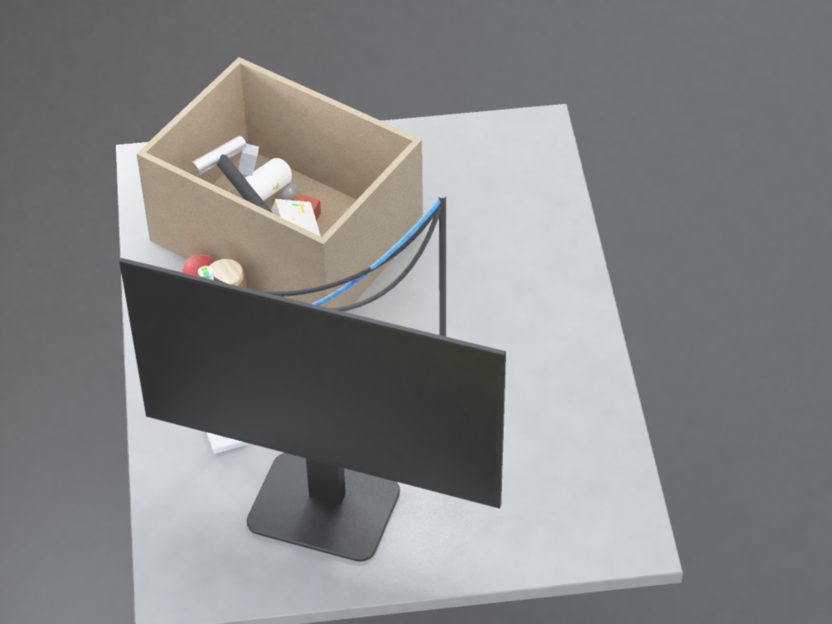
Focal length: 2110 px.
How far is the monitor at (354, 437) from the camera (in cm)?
338.6
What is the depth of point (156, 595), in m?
3.329
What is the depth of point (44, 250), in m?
4.928
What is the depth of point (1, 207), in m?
5.024
